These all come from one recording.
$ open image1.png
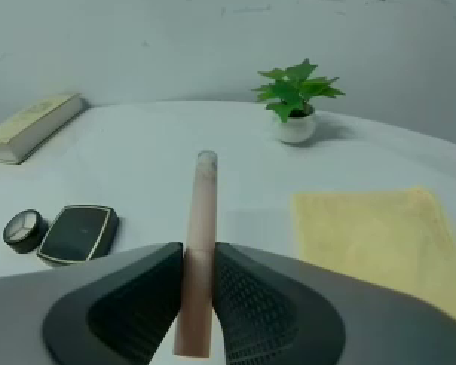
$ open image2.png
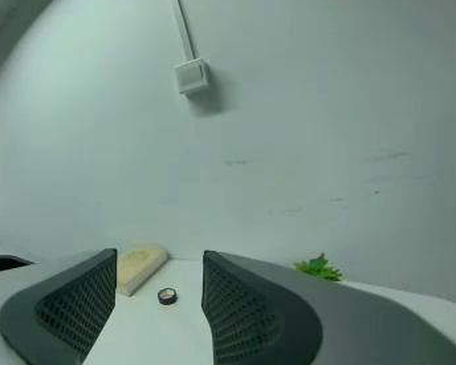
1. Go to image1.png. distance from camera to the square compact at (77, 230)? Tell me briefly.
Depth: 18.5 cm.
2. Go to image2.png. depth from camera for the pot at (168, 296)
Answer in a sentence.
The pot at (168, 296) sits about 47.5 cm away.
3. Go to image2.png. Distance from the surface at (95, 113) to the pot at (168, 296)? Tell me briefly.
About 70.4 cm, straight-line.
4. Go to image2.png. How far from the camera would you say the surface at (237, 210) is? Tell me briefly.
60.6 cm or so.
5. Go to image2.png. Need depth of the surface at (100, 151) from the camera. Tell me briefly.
Somewhere near 66.7 cm.
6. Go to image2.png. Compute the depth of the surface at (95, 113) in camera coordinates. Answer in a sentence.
It's 63.8 cm away.
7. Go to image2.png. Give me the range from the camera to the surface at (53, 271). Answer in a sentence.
The surface at (53, 271) sits about 5.0 cm away.
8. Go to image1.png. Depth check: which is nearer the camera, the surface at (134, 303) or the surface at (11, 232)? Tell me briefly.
The surface at (134, 303), I think.
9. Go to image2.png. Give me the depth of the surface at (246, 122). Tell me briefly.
Roughly 55.2 cm.
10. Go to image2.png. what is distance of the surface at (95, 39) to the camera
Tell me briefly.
Looks like 56.9 cm.
